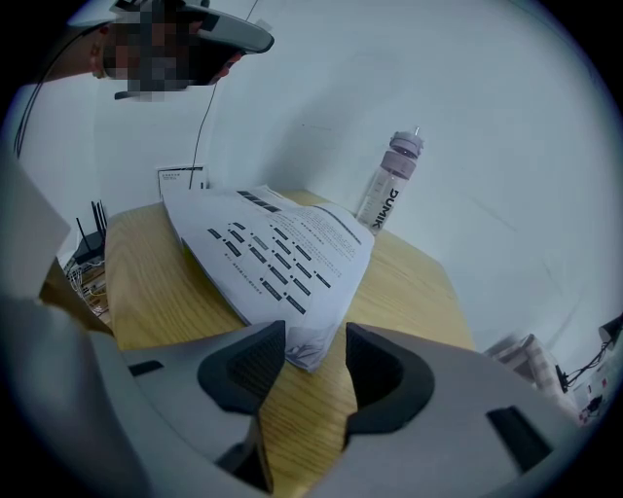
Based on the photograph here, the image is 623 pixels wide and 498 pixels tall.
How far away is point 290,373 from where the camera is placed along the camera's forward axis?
9.3 cm

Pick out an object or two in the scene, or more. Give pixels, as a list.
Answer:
- clear bottle [389, 185]
- book [283, 254]

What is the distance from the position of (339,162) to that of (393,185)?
0.263 m

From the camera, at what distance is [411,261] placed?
0.339m

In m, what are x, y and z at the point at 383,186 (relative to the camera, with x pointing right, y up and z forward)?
(0.177, 0.158, 0.334)

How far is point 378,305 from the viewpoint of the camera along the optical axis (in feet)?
0.586

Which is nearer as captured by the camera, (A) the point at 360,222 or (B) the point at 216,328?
(B) the point at 216,328

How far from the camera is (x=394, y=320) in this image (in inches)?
6.47

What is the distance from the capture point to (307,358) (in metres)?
0.103

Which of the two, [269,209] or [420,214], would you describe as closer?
[269,209]

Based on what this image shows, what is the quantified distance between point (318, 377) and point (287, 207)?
0.291m

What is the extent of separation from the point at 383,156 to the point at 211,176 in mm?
1014

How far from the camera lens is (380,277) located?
23.2cm

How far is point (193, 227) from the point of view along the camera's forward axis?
0.517ft

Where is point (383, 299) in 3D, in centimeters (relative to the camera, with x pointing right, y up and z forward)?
(10.0, -7.2, 19.2)

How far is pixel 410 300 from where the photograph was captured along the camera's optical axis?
0.209m

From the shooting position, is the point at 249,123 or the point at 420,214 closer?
the point at 420,214

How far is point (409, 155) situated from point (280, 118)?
58.1 cm
